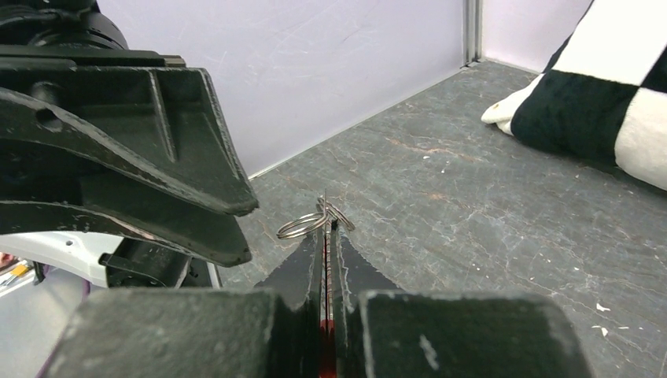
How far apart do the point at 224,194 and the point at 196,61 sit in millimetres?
551

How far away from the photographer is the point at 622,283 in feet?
1.141

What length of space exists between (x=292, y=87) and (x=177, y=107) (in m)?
0.562

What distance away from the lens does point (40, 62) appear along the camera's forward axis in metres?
0.129

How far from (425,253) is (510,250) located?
101mm

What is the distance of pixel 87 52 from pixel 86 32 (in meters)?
0.052

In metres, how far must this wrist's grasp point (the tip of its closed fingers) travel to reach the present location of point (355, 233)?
0.348

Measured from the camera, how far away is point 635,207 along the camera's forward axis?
40.6 centimetres

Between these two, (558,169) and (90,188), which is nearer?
(90,188)

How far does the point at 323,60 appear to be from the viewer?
2.260ft

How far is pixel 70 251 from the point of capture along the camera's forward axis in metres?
0.342

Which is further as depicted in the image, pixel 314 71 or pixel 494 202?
pixel 314 71

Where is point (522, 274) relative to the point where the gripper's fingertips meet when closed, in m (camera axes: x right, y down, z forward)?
(0.217, 0.078, 0.232)

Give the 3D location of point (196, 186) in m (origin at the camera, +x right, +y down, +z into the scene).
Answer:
(-0.050, -0.001, 0.125)

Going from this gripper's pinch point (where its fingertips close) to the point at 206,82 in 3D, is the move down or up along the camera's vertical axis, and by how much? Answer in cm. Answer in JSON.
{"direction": "up", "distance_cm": 6.7}

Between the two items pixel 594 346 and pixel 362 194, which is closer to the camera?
pixel 594 346

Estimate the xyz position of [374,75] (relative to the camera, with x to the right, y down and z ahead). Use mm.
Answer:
(96, -255, 758)

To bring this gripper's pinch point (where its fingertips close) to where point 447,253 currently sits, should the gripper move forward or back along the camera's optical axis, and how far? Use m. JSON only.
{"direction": "forward", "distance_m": 0.276}

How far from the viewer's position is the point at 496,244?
16.45 inches

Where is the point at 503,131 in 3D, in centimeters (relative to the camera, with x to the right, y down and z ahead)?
(28.3, -9.7, 55.7)

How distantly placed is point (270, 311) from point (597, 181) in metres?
0.549

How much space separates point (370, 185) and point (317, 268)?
18.52 inches

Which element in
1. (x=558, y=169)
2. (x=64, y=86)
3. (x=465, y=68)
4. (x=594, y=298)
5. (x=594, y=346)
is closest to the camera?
(x=64, y=86)

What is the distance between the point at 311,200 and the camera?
56.9 centimetres

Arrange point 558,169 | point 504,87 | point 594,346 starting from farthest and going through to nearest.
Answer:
point 504,87
point 558,169
point 594,346

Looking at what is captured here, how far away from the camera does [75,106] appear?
5.32 inches

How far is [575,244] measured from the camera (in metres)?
0.391
